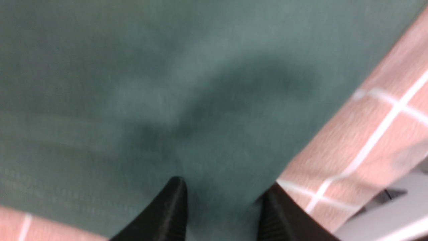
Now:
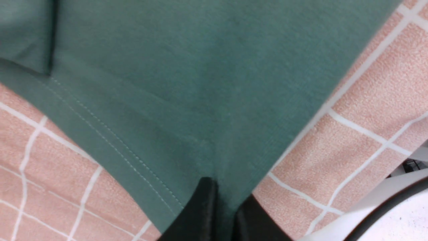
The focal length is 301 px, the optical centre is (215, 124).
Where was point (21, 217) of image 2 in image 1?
out of view
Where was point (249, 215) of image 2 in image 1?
on the gripper
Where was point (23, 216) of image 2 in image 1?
out of view
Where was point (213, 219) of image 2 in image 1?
on the gripper
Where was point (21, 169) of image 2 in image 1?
out of view
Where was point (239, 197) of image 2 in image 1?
on the gripper
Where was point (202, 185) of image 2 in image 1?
on the gripper
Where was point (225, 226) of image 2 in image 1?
on the gripper
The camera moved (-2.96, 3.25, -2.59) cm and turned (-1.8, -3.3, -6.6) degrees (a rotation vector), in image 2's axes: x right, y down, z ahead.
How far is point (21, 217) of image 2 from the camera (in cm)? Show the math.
In image 1: out of view, so can't triangulate
Depth ≈ 21.9 cm
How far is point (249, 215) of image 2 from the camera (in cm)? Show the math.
In image 1: it moves with the camera, so can't triangulate
Depth ≈ 8.6 cm
